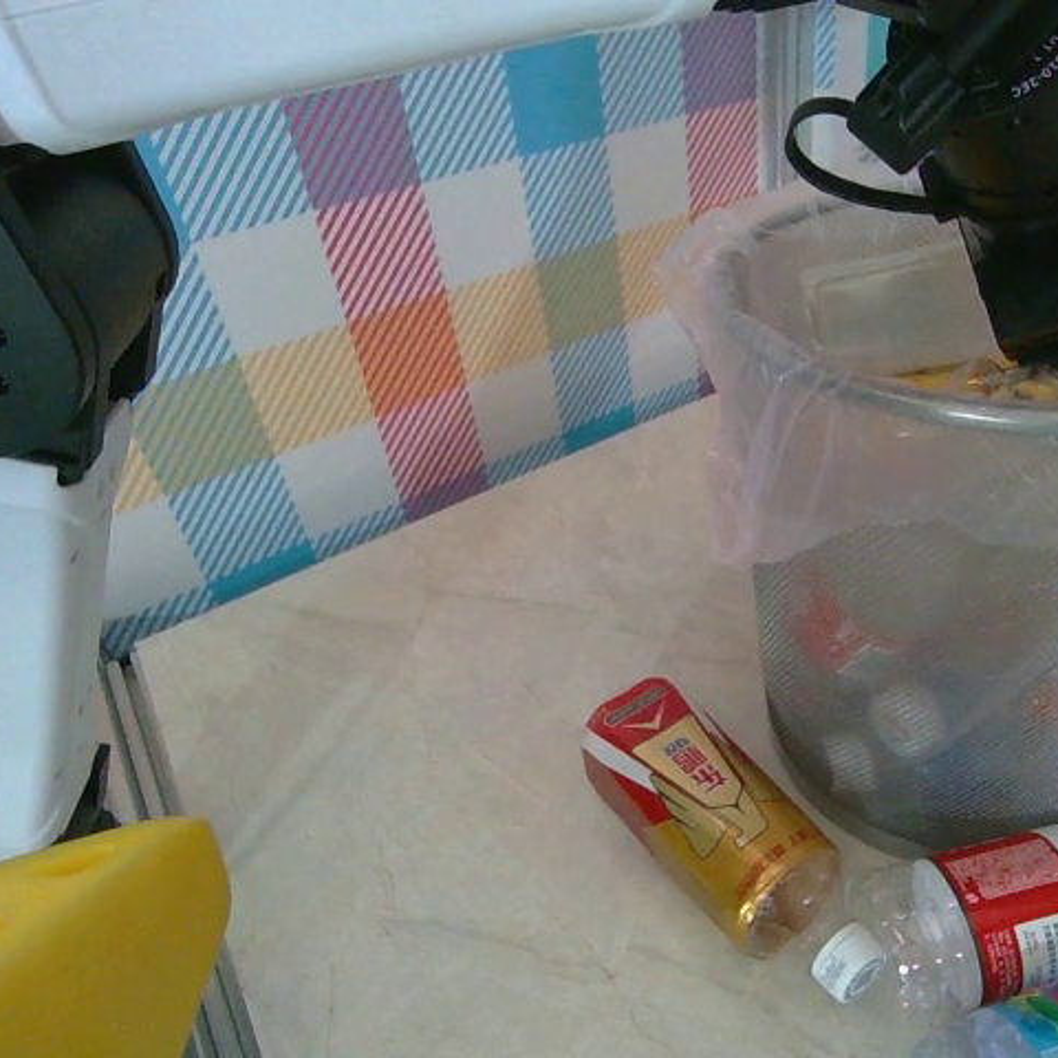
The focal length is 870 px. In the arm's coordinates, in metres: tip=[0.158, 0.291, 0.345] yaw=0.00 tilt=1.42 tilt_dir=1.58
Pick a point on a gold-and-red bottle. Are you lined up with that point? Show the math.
Gold-and-red bottle: pixel (706, 805)
Where the gripper would land if it went straight down: below the picture
Error right in the picture ≈ 0.009 m
Error up in the picture ≈ 0.207 m
Picture right, in the arm's axes = (cos(yaw), sin(yaw)) = (cos(0.00), sin(0.00)) = (1.000, 0.000)
Picture up, in the arm's axes = (-sin(yaw), cos(yaw)) = (0.000, 1.000)
Move = error right · picture right + error up · picture up = 0.009 · (1.000, 0.000) + 0.207 · (0.000, 1.000) = (0.009, 0.207) m
New position = tip + move = (0.158, 0.291) + (0.009, 0.207) = (0.167, 0.498) m
Distance to move = √(0.009² + 0.207²) = 0.207 m
Lined up (within 0.02 m)? 0.207 ≥ 0.02, so no
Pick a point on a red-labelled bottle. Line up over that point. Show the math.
Red-labelled bottle: pixel (1003, 915)
Where the gripper would land if it went straight down: below the picture
Error right in the picture ≈ 0.130 m
Error up in the picture ≈ 0.147 m
Picture right, in the arm's axes = (cos(yaw), sin(yaw)) = (cos(0.00), sin(0.00)) = (1.000, 0.000)
Picture up, in the arm's axes = (-sin(yaw), cos(yaw)) = (0.000, 1.000)
Move = error right · picture right + error up · picture up = 0.130 · (1.000, 0.000) + 0.147 · (0.000, 1.000) = (0.130, 0.147) m
New position = tip + move = (0.158, 0.291) + (0.130, 0.147) = (0.288, 0.438) m
Distance to move = √(0.130² + 0.147²) = 0.196 m
Already lined up (within 0.02 m)? 0.196 ≥ 0.02, so no
